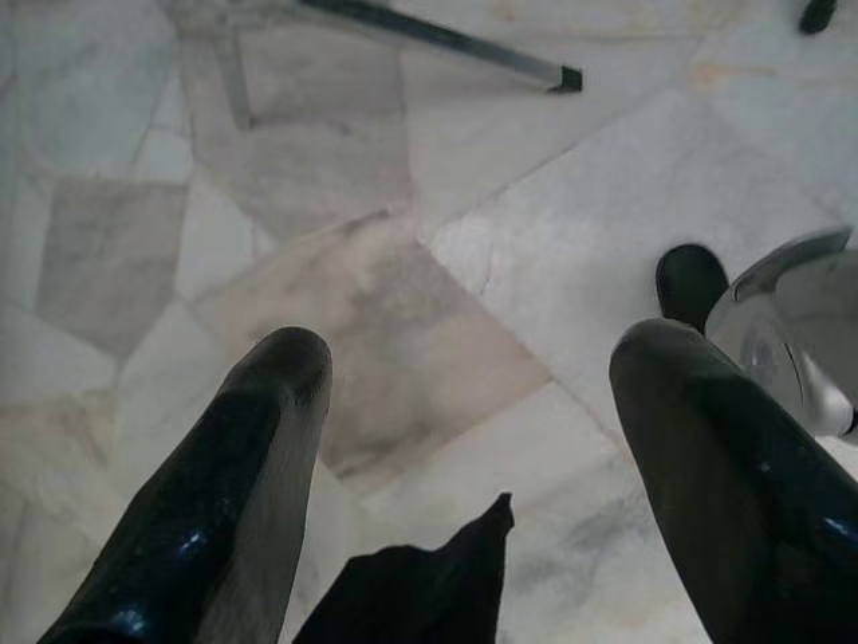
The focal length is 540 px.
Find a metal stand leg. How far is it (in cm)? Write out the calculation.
Location: (228, 50)
Edges: (225, 33), (241, 128)
Span in the image = sqrt((241 - 225)^2 + (128 - 33)^2) = 96 px
True span ≈ 12.2 cm
Distance from the camera = focal length * true span / span in the image = 540 * 12.2 / 96 = 68.6 cm
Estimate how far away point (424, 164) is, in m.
0.636
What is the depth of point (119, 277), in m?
0.795
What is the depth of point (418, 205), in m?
0.643
